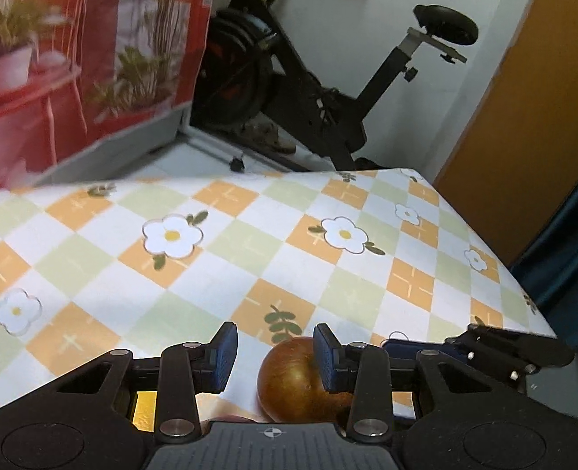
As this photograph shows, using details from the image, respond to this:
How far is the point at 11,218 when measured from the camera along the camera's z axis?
240mm

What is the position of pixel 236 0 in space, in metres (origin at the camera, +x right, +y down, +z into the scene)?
(-0.173, -0.835, 0.939)

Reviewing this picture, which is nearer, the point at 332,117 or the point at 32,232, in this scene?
the point at 32,232

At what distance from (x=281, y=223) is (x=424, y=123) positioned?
109.3 centimetres

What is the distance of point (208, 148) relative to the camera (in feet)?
4.02

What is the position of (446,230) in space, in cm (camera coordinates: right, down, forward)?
(22.2, -0.8, 42.8)

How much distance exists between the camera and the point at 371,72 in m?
1.15

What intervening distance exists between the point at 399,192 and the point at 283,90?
2.590 feet

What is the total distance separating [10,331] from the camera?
17.1 centimetres

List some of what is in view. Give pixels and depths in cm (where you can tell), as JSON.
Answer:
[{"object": "exercise bike", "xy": [322, 91], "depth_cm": 92.2}, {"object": "orange panel", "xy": [545, 109]}, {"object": "dark apple", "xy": [297, 379], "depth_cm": 15.9}]

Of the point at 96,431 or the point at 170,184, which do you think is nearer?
the point at 96,431

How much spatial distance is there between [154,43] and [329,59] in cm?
69.1

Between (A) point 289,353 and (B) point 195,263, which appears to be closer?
(A) point 289,353

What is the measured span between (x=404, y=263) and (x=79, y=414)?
343 millimetres

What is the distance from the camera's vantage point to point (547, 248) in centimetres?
67.2

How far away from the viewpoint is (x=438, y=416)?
0.193 feet

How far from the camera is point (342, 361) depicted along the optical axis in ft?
0.35

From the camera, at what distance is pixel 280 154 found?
1.32m
